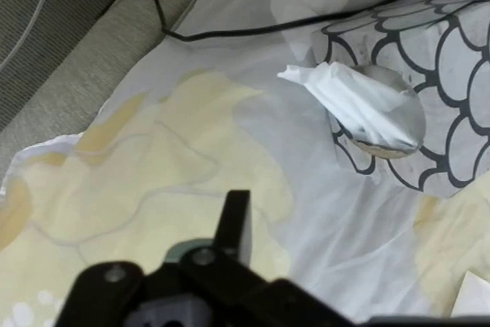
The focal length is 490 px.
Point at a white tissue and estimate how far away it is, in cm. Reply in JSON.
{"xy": [362, 101], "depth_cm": 30.8}
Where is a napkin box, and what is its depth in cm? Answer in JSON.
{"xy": [479, 72], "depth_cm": 31.2}
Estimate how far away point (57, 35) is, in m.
0.888
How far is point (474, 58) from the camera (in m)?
0.307
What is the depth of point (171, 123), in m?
0.396
